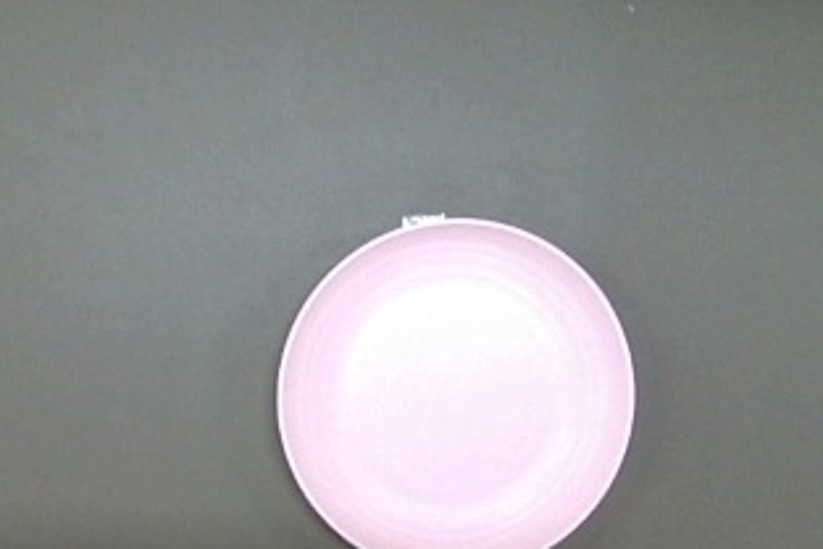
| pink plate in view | yep |
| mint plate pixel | not in frame |
